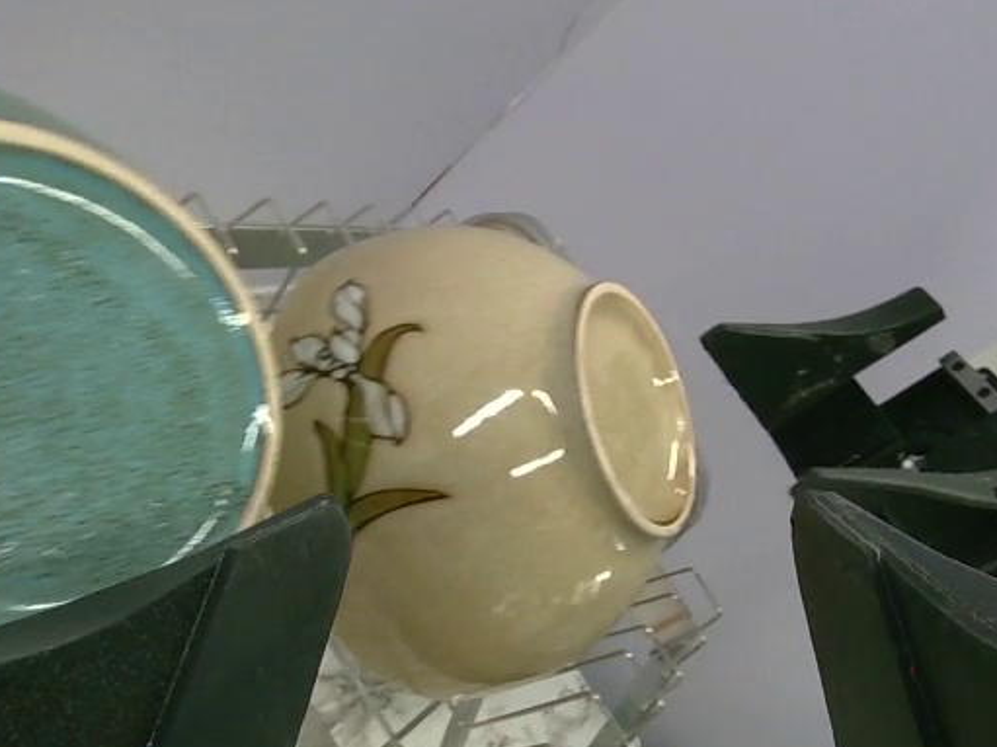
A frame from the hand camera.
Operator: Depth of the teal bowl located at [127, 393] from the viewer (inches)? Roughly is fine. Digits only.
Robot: 5
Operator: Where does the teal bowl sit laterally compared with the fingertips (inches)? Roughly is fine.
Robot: left by 3
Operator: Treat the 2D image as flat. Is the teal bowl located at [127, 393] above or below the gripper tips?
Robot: above
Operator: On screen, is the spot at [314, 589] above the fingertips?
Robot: no
